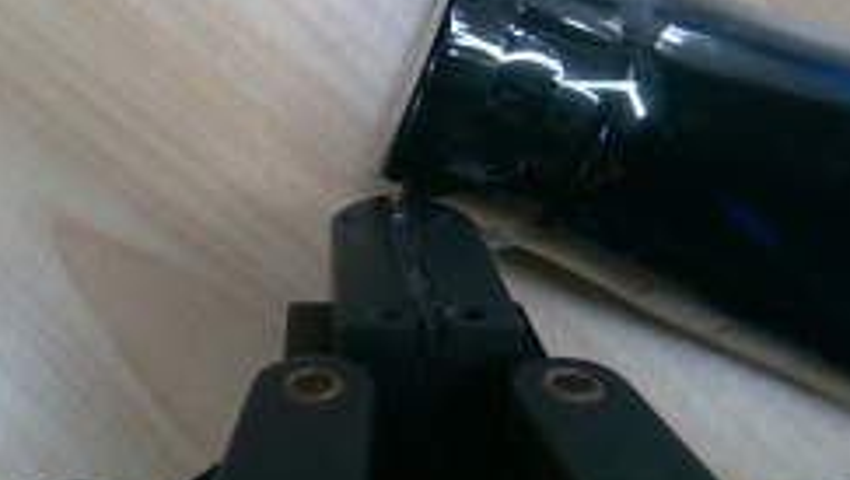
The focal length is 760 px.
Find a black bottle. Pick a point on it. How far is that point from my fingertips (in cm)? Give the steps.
Where the fingertips would meet: at (391, 261), depth ≈ 11.2 cm
Black bottle: at (809, 194), depth ≈ 9.9 cm
Forward = object depth - fingertip depth = 9.9 - 11.2 = -1.3 cm
Right of the fingertips ≈ 5.4 cm
Down from the fingertips ≈ -0.9 cm
Straight-line distance = sqrt(forward^2 + right^2 + down^2) = sqrt((-1.3)^2 + 5.4^2 + (-0.9)^2) = 5.6 cm
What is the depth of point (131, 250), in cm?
13.2
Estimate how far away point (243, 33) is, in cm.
13.1
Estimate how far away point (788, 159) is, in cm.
9.9
